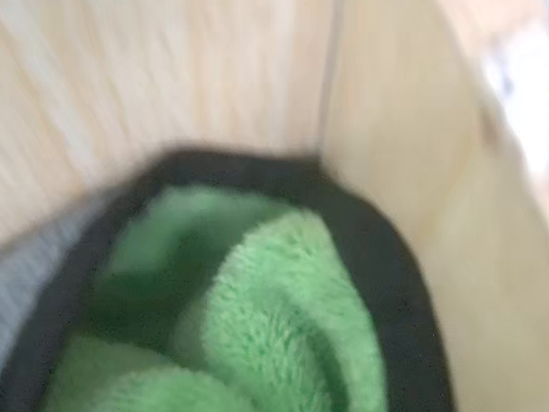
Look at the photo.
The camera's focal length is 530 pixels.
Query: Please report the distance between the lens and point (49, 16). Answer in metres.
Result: 0.077 metres
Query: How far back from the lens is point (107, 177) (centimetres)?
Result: 10.0 centimetres
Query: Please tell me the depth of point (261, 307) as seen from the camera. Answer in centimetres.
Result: 8.3 centimetres
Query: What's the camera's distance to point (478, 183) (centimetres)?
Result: 6.0 centimetres
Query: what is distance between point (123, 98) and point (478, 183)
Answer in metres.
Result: 0.058 metres
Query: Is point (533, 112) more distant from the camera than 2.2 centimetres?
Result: yes
